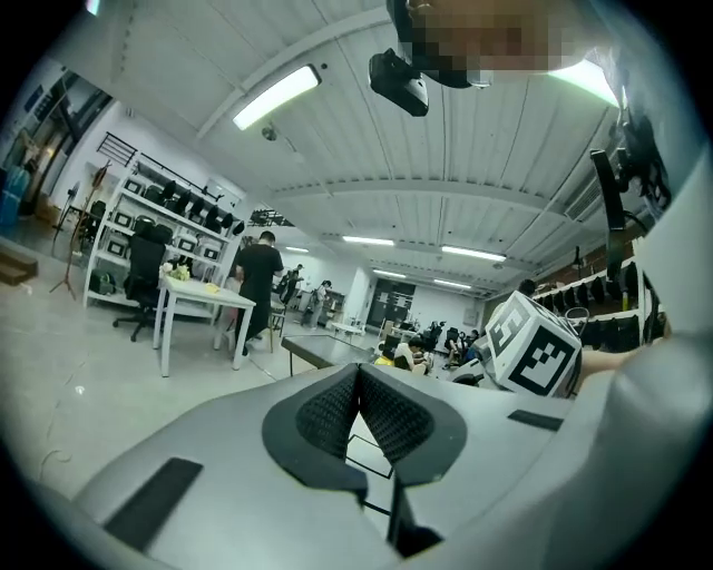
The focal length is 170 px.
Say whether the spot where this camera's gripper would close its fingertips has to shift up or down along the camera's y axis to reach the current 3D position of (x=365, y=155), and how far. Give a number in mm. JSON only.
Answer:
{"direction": "up", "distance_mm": 1777}

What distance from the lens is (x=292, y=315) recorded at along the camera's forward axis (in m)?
5.382

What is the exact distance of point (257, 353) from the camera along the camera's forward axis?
6.824ft

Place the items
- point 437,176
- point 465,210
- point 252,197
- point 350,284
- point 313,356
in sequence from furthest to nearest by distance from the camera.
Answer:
point 350,284 > point 252,197 > point 465,210 > point 437,176 > point 313,356

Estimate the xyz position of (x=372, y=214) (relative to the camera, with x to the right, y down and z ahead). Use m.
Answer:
(0.367, -1.433, 3.407)

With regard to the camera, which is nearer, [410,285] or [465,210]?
[465,210]

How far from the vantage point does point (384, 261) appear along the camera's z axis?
5487 mm

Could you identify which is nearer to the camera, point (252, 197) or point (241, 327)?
point (241, 327)

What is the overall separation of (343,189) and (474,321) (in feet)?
16.614

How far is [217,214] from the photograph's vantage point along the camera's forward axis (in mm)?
2075

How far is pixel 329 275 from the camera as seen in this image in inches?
209.64

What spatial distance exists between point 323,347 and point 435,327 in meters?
4.443

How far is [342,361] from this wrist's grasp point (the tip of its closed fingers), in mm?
1079

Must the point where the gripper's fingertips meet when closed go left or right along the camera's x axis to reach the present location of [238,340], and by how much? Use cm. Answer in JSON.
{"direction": "left", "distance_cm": 122.7}

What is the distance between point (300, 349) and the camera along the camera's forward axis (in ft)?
3.540

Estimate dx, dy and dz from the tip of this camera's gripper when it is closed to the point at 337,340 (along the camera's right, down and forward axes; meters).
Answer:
(-0.193, 0.538, 1.523)

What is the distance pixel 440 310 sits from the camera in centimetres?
477.1

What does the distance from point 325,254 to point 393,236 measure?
2.385m

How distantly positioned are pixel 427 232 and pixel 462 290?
2528 mm

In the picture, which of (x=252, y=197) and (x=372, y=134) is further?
(x=252, y=197)

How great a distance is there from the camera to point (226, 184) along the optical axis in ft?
17.563

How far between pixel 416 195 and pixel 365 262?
3.000 meters

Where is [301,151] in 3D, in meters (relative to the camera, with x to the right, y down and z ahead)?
(-0.822, -1.982, 2.120)

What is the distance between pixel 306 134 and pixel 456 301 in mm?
5390

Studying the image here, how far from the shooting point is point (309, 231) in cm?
477.5

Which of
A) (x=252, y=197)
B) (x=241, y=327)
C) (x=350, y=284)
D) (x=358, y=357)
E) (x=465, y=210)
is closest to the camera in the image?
(x=358, y=357)

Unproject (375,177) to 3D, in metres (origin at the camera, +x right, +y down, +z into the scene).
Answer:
(0.319, -1.613, 2.343)
